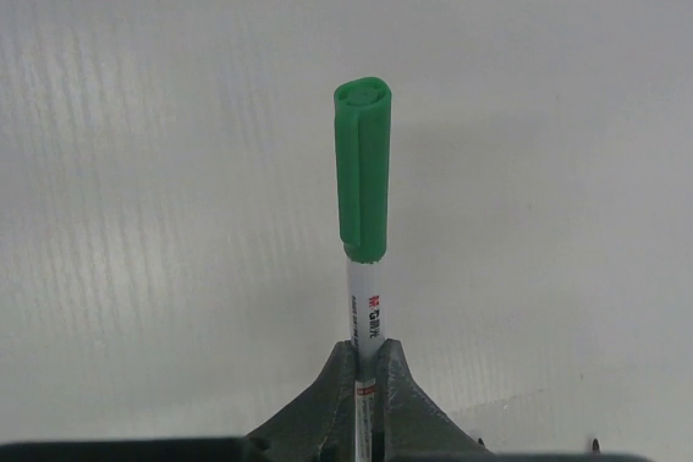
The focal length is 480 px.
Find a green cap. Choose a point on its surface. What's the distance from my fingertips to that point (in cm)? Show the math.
Where the fingertips would meet: at (370, 350), depth ≈ 14.8 cm
Green cap: at (362, 100), depth ≈ 9.6 cm
Ahead = object depth - fingertip depth = 9.6 - 14.8 = -5.2 cm
Right of the fingertips ≈ 0.1 cm
Down from the fingertips ≈ -5.9 cm
Distance = √(ahead² + right² + down²) = √((-5.2)² + 0.1² + (-5.9)²) = 7.9 cm
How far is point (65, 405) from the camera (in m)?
0.167
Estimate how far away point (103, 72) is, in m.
0.161
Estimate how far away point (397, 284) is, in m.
0.195
